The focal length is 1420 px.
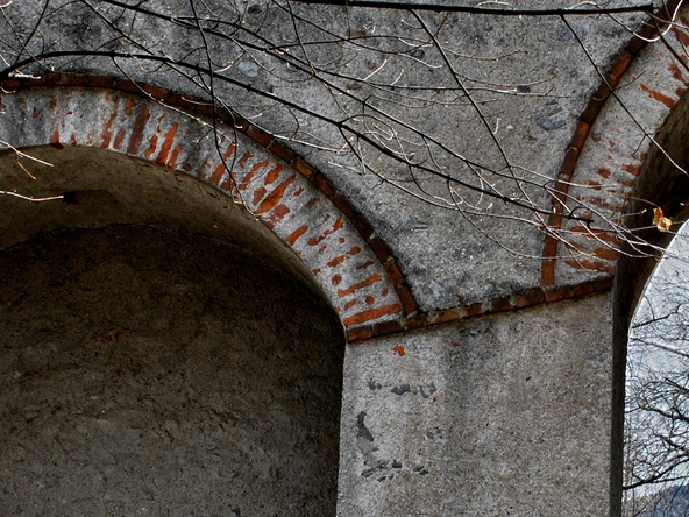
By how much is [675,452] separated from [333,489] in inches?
350

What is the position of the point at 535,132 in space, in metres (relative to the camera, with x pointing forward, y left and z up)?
(5.67, -0.76, 0.50)

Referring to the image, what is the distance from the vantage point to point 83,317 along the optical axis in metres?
6.87

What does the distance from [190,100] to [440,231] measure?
3.78 feet

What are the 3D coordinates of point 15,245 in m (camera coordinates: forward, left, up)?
(6.98, 1.56, 0.05)

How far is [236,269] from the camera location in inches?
271

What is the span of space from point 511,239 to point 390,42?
964 millimetres

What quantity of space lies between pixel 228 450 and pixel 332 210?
5.06ft

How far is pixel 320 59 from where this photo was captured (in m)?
5.88

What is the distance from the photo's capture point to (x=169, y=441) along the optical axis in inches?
264

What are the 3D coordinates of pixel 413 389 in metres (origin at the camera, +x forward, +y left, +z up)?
(5.44, -0.27, -0.50)

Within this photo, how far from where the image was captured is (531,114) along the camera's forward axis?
224 inches

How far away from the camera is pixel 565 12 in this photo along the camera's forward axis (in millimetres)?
4514

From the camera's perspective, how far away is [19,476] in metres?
6.71

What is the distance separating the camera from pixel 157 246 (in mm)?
6927

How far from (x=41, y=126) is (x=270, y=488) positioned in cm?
193

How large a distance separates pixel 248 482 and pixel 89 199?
1482mm

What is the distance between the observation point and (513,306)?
17.9 ft
